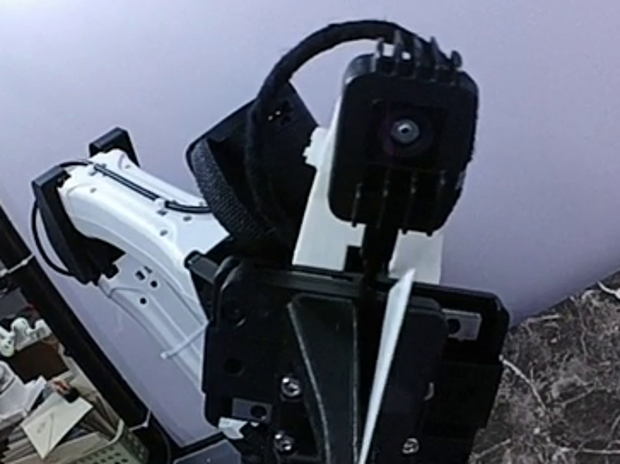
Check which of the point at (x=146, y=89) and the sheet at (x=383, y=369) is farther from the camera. the point at (x=146, y=89)
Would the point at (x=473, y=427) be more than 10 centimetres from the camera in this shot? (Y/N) Y
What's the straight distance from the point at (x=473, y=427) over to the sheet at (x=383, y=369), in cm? 7.0 centimetres
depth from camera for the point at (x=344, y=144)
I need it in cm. 15.8 centimetres
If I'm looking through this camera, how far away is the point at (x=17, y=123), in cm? 64.7 centimetres
